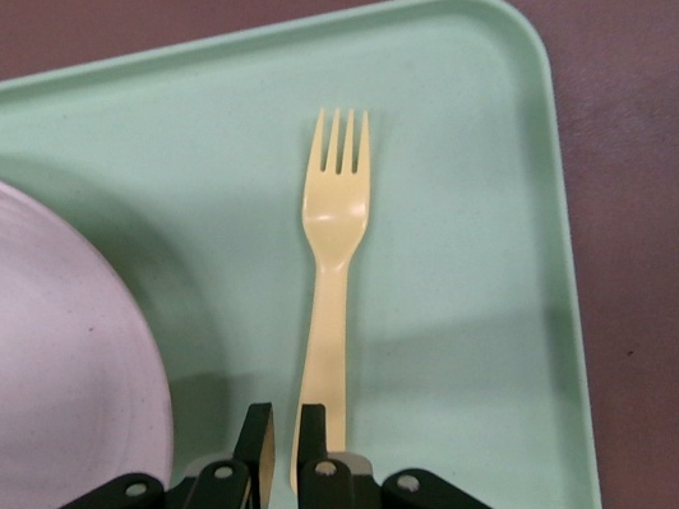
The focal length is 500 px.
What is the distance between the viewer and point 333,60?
0.187 m

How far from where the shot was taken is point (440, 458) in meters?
0.208

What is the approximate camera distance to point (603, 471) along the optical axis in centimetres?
21.2

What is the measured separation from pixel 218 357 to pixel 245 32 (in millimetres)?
128

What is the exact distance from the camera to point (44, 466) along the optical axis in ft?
0.675

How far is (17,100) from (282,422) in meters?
0.168

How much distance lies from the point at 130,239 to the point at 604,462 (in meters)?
0.218

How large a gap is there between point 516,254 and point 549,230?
1.5 cm

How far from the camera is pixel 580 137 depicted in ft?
0.637

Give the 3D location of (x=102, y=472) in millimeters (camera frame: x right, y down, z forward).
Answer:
(-101, 93, 205)

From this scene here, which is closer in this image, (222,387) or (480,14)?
(480,14)

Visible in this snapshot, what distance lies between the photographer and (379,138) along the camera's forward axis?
7.53 inches

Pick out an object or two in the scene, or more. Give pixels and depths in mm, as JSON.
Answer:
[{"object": "plate", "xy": [10, 365], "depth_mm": 200}, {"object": "fork", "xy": [329, 260], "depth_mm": 191}]

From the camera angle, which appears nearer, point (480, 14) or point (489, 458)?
point (480, 14)

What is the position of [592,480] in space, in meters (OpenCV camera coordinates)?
(0.101, 0.090, 0.201)

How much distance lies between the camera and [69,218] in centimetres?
19.6

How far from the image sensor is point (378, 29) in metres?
0.186
